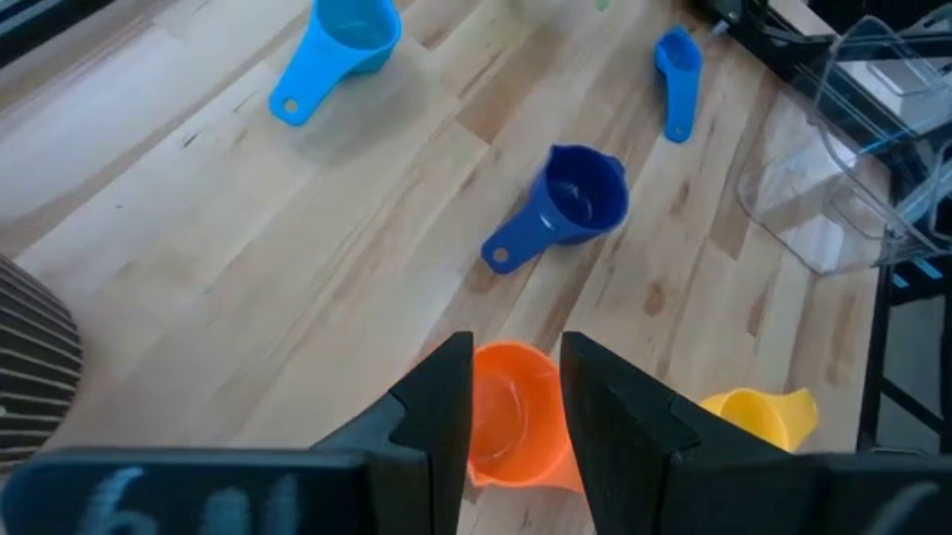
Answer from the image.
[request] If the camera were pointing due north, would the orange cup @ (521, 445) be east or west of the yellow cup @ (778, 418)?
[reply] west
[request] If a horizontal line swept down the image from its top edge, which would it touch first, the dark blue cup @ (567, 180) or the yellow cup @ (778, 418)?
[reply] the dark blue cup
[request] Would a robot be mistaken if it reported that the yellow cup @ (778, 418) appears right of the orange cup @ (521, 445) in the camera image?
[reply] no
